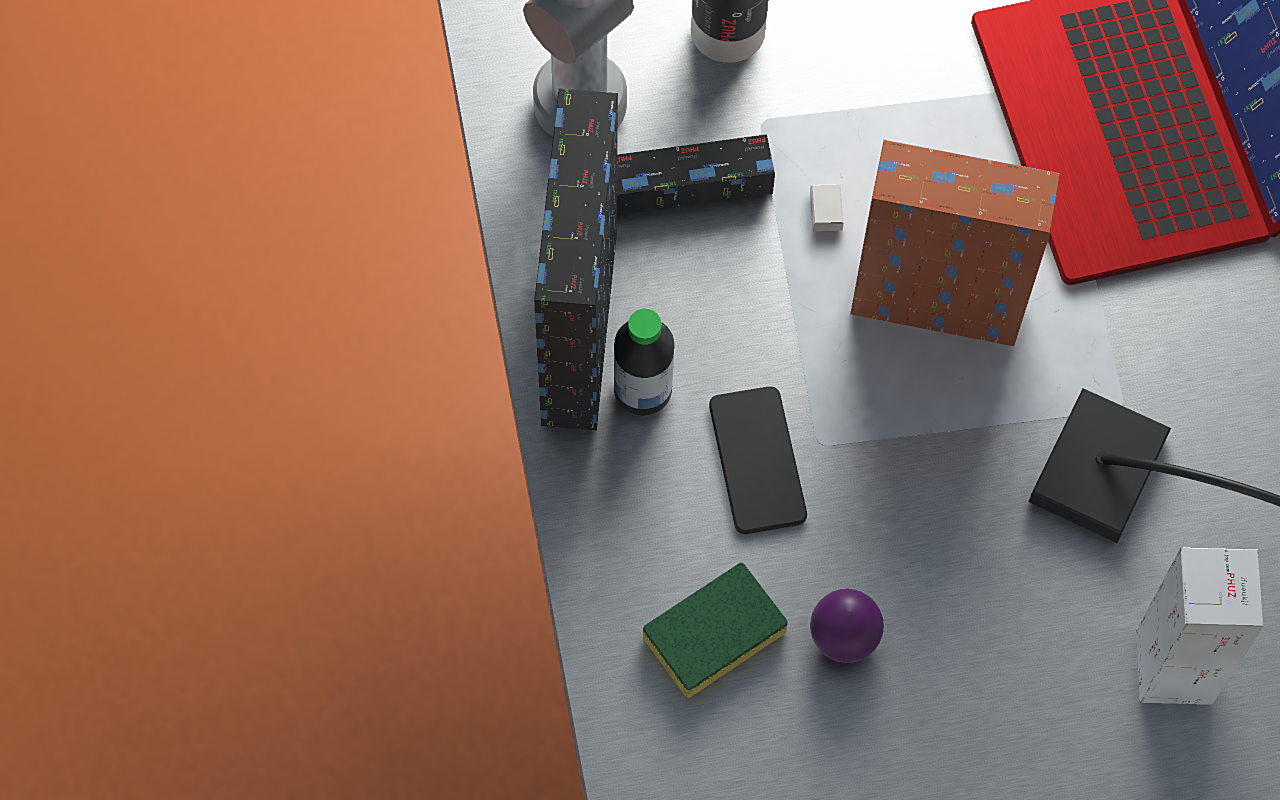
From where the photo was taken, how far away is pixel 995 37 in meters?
2.732

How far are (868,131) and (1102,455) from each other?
0.418 metres

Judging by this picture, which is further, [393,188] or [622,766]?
[393,188]

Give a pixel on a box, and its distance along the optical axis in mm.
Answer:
(577, 258), 2337 mm

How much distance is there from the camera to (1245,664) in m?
2.474

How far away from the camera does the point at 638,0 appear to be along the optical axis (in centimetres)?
276.0

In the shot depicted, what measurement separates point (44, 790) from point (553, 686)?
0.590 m

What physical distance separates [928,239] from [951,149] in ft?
0.887

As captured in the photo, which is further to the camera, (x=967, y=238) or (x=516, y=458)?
(x=516, y=458)

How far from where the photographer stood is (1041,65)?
2719 millimetres

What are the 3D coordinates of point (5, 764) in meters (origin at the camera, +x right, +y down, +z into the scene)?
(-0.724, 0.416, 3.088)

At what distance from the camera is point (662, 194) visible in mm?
2632

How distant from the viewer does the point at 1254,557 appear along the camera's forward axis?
7.509 feet

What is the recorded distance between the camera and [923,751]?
2437 mm

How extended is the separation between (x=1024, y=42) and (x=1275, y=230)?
31.7 centimetres

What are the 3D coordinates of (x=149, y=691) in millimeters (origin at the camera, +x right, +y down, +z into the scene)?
(-566, 337, 3126)

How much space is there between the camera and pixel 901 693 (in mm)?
2459

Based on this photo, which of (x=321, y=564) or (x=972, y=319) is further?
(x=321, y=564)
